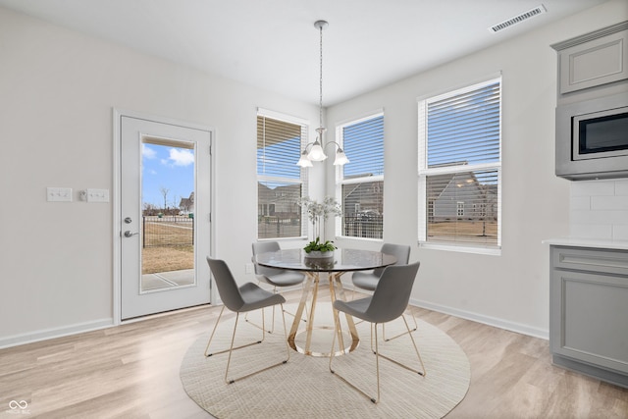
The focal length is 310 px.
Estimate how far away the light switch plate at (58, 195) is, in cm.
294.7
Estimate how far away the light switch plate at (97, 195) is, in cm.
315.7
